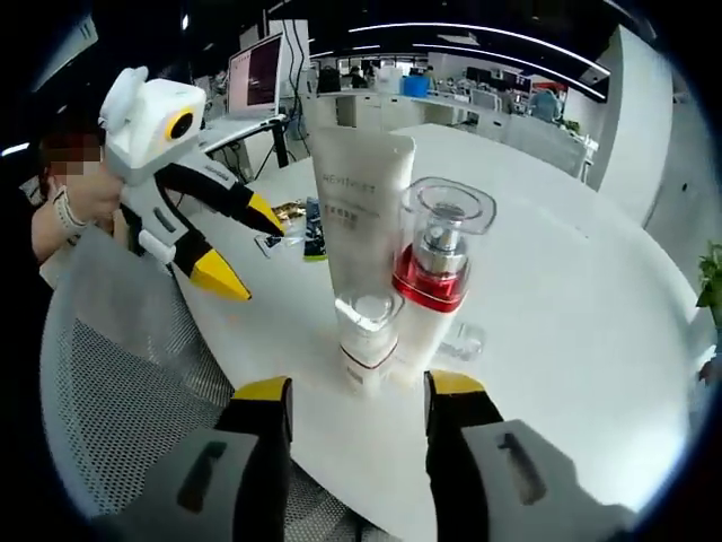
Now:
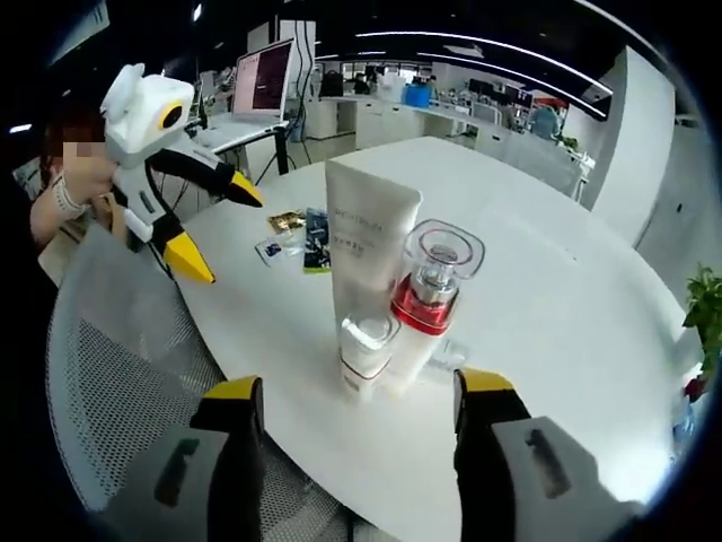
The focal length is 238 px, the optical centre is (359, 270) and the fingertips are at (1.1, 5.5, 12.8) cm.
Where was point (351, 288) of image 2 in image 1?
[345, 263]
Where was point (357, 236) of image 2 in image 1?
[348, 202]
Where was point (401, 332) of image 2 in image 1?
[405, 310]
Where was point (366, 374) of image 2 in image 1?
[368, 363]
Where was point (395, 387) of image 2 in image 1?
[405, 377]
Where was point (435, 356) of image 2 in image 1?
[448, 341]
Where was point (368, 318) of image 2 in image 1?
[366, 296]
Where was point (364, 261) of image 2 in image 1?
[359, 231]
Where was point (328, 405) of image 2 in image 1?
[334, 401]
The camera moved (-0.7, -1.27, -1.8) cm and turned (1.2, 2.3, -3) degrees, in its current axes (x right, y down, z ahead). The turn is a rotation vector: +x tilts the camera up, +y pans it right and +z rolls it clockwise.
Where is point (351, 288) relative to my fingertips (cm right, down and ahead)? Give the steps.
Same point in image 1: (345, 263)
Lens distortion: small
With the camera's turn undone = (345, 263) rotated by (-1.2, -2.3, 3) degrees = (336, 267)
Parallax in y = 267 - 288 = -21 px
Pixels from centre = 267 - 270 = -3 px
Depth = (focal length * move down - pixels from centre * move ahead) / parallax = (238 * (-1.27) - (-3) * (-1.8)) / (-21) = (-302.26 - 5.4) / (-21) = -307.66 / (-21) = 14.7 cm
Right of the camera = (x - centre x) * depth / focal length = (351 - 359) * 14.7 / 238 = -0.5 cm
Down from the camera = (y - centre y) * depth / focal length = (288 - 270) * 14.7 / 238 = 1.1 cm
Offset = (right, down, depth) - fingertips = (-0.5, 1.1, 14.7) - (1.1, 5.5, 12.8) = (-1.6, -4.4, 1.9) cm
Would closing now pinch that exact spot? no
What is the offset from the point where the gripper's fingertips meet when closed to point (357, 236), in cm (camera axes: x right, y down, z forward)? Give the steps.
Same point in image 1: (348, 202)
Lens distortion: small
With the camera's turn undone = (348, 202) rotated by (-1.2, -2.3, 3) degrees = (342, 206)
Parallax in y = 206 - 236 = -30 px
Pixels from centre = 206 - 270 = -64 px
Depth = (focal length * move down - pixels from centre * move ahead) / parallax = (238 * (-1.27) - (-64) * (-1.8)) / (-30) = (-302.26 - 115.2) / (-30) = -417.46 / (-30) = 13.9 cm
Right of the camera = (x - centre x) * depth / focal length = (357 - 359) * 13.9 / 238 = -0.1 cm
Down from the camera = (y - centre y) * depth / focal length = (236 - 270) * 13.9 / 238 = -2.0 cm
Offset = (right, down, depth) - fingertips = (-0.1, -2.0, 13.9) - (1.1, 5.5, 12.8) = (-1.2, -7.5, 1.1) cm
Would closing now pinch that exact spot? no
